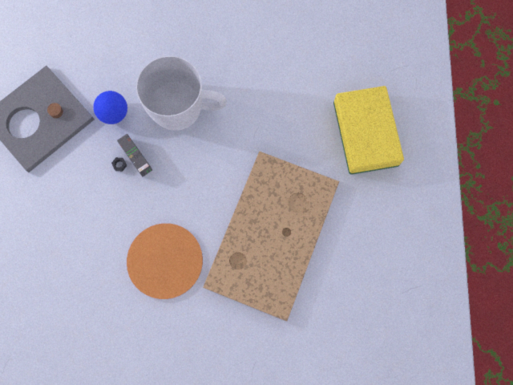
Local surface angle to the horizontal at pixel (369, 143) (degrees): 0
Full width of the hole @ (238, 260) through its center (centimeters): 2
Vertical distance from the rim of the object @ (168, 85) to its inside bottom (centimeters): 6
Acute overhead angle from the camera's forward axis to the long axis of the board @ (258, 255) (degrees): 20
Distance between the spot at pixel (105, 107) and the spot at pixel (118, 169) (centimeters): 8
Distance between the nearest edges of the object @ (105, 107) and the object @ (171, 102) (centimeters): 2
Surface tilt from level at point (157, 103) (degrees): 0
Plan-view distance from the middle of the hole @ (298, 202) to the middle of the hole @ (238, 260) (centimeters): 10
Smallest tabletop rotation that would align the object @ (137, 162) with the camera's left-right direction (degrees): 54
